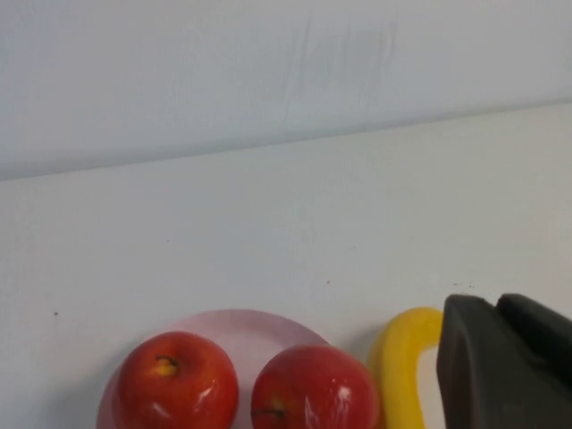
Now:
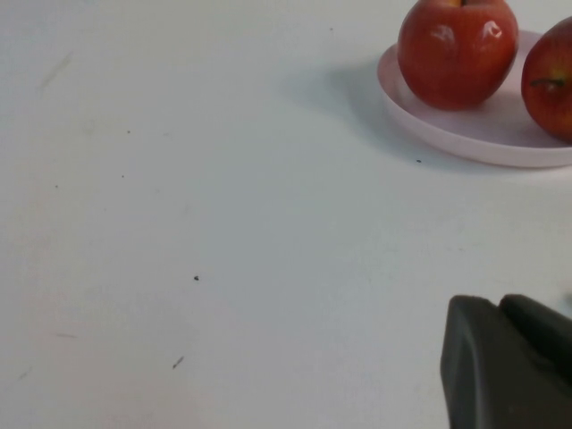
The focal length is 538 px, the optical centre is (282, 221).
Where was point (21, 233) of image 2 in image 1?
out of view
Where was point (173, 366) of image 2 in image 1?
out of view
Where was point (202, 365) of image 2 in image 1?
out of view
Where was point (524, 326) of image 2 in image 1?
on the gripper
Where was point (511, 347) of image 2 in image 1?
on the gripper
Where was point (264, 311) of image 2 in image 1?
out of view
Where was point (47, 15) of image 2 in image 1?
out of view
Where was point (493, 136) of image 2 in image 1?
out of view
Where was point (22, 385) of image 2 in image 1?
out of view
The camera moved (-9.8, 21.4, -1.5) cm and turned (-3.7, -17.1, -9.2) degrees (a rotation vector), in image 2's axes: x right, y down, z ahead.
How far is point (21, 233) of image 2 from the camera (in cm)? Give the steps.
Match in image 1: out of view, so can't triangulate
Estimated depth ~ 31.5 cm
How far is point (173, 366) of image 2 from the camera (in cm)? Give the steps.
Match in image 1: out of view, so can't triangulate
Estimated depth ~ 24.3 cm
